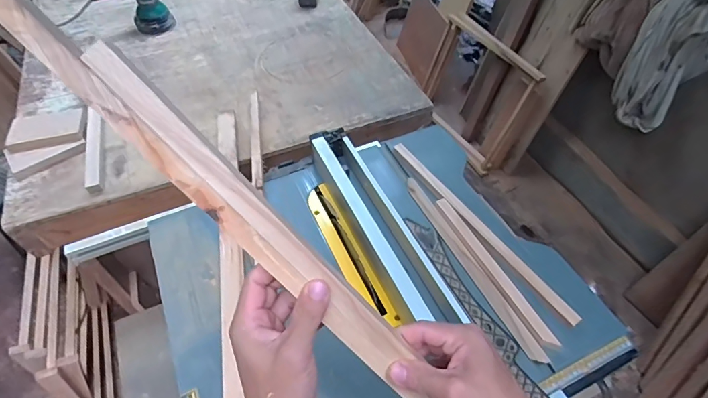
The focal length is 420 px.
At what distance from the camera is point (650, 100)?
1.508 metres

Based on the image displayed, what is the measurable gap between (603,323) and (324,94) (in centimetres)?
82.1

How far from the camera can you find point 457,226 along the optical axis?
2.597 feet

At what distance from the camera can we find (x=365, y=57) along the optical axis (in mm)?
1241

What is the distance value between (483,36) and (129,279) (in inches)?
71.55

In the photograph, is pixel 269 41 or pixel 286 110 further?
pixel 269 41

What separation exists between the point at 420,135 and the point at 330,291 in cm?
68.0

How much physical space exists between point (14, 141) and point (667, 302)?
2104 millimetres

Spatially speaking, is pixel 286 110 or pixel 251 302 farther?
pixel 286 110

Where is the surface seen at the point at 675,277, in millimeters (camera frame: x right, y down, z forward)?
(1125, 276, 1461)

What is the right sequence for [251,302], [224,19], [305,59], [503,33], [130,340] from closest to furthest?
1. [251,302]
2. [130,340]
3. [305,59]
4. [224,19]
5. [503,33]

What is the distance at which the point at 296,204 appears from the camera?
848mm

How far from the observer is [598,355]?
2.185 ft

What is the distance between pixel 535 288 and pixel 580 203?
60.98 inches

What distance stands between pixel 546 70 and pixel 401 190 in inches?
53.41

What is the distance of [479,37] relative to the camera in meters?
2.055

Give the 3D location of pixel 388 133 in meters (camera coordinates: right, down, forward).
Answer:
(0.088, -0.167, 1.066)

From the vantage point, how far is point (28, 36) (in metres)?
0.251

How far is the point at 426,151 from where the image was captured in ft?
3.022

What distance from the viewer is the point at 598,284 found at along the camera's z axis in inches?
73.26

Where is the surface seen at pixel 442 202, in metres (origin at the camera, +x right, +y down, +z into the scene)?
(0.175, 0.006, 0.830)

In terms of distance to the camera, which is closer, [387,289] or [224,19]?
[387,289]

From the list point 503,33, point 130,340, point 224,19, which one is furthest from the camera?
point 503,33
